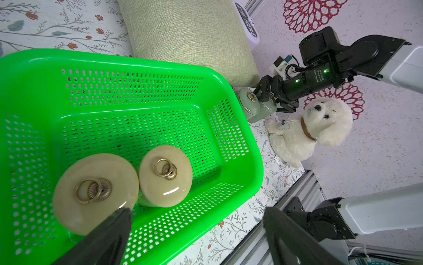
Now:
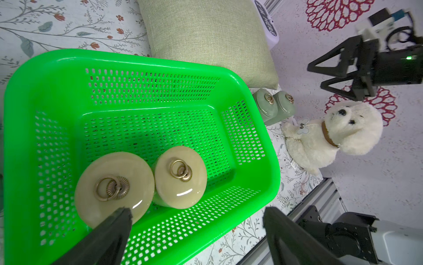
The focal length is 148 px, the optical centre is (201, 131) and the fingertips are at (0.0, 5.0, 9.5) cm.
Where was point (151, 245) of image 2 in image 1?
[138, 246]
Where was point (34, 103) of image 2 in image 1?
[4, 106]
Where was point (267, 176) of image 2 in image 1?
[251, 171]
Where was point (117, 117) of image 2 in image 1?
[99, 119]
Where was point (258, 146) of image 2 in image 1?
[242, 142]
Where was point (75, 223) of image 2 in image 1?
[55, 230]
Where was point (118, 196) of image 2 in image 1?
[100, 197]
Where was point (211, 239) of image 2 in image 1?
[197, 234]
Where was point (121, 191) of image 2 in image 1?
[103, 192]
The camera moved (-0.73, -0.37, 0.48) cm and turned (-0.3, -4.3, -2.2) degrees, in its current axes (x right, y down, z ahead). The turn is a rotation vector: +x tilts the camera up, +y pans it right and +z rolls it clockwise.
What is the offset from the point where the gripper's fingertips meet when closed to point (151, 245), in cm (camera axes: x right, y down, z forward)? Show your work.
In image 1: (138, 246)
Lens distortion: small
Without the rotation = (138, 246) rotated by (0.3, 4.3, 2.2) degrees = (147, 239)
Parallax in y = 239 - 245 = -6 px, too small to triangulate
Depth: about 18.5 cm
Right of the camera: about -6.2 cm
Down from the camera: about 13.4 cm
Offset = (right, down, depth) - fingertips = (-6.2, 13.4, 18.5) - (0.0, 5.0, 9.5) = (-6.2, 8.4, 9.0) cm
Would the fingertips close on that exact spot? no
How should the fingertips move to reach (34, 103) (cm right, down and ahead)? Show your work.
In image 1: (4, 106)
Lens distortion: small
Without the rotation = (4, 106) rotated by (0.3, 4.3, 2.2) degrees = (33, 101)
Parallax in y = 101 - 103 = -2 px, too small to triangulate
Depth: about 15.9 cm
Right of the camera: about -18.0 cm
Down from the camera: about -2.7 cm
Offset = (right, down, depth) - fingertips = (-18.0, -2.7, 15.9) - (0.0, 5.0, 9.5) = (-18.0, -7.7, 6.4) cm
Would the fingertips close on that exact spot? no
